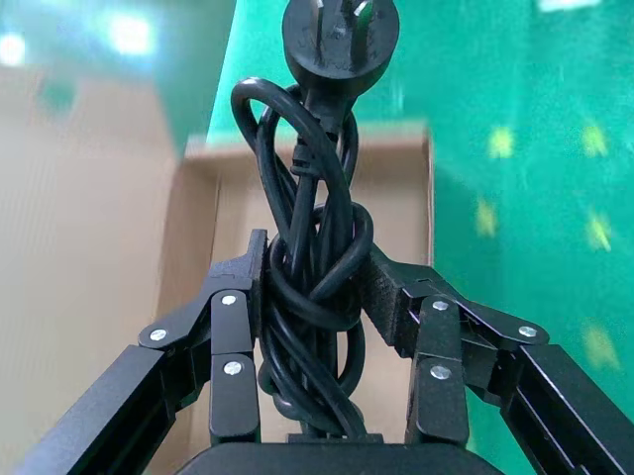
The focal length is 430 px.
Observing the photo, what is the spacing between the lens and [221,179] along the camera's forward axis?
1.164ft

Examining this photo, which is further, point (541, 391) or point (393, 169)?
point (393, 169)

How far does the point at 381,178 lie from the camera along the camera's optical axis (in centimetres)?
31.7

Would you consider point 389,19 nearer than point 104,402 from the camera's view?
No

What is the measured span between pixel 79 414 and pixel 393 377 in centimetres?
23.2

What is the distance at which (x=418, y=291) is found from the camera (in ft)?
0.423

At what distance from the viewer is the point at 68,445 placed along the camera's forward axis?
7.3 cm

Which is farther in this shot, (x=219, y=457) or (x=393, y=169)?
(x=393, y=169)

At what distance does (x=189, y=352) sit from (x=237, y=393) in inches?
0.95

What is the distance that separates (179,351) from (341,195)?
0.229 ft

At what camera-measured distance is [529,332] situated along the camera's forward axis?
11.1 centimetres

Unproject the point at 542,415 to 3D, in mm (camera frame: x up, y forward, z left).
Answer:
(-39, 98, -49)

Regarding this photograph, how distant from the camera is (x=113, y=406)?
3.23 inches

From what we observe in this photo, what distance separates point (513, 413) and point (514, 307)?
0.179 metres

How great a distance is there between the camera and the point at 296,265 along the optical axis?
145mm

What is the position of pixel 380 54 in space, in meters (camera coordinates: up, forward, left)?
(0.053, 0.127, -0.018)

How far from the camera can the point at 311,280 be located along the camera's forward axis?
0.488ft

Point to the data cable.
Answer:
(312, 257)
